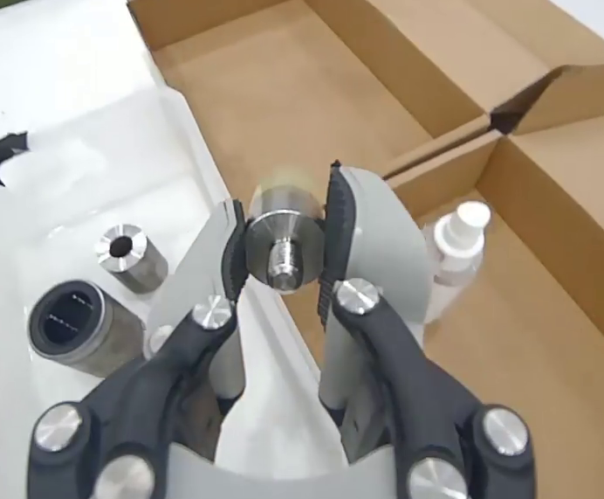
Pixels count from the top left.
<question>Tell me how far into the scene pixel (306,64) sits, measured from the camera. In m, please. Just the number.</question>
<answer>0.433</answer>
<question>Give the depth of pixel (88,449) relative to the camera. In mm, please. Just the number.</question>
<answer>72</answer>
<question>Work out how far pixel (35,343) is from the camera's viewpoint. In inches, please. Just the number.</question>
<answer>10.1</answer>
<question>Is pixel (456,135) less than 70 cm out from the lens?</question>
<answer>Yep.</answer>
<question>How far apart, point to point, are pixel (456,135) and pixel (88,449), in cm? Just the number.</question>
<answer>30.1</answer>
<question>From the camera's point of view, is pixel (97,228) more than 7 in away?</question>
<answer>Yep.</answer>
